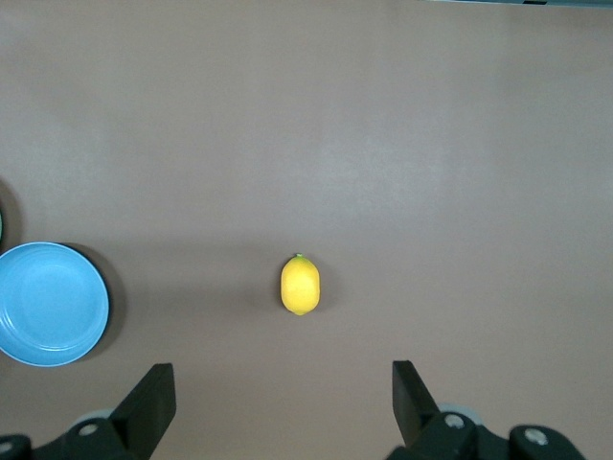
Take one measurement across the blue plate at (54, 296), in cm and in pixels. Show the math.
Real size ≈ 19.6 cm
Endpoints: (54, 243), (54, 365)
Size in the image = 365 − 243 = 122 px
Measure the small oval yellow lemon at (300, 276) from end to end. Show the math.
Real size ≈ 9.2 cm
Endpoints: (300, 254), (300, 314)
Size in the image = 314 − 254 = 60 px
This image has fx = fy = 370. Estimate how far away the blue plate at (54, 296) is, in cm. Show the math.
Depth = focal length × real size ÷ size in the image = 370 × 19.6 ÷ 122 = 59.4 cm
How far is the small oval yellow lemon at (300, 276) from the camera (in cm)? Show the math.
Depth = focal length × real size ÷ size in the image = 370 × 9.2 ÷ 60 = 56.7 cm
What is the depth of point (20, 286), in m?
0.590
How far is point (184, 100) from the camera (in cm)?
57.9
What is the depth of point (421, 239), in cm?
59.9
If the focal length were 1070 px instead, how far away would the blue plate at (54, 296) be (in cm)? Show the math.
Depth = focal length × real size ÷ size in the image = 1070 × 19.6 ÷ 122 = 171.9 cm
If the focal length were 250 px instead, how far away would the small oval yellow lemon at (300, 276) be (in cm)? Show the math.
Depth = focal length × real size ÷ size in the image = 250 × 9.2 ÷ 60 = 38.3 cm
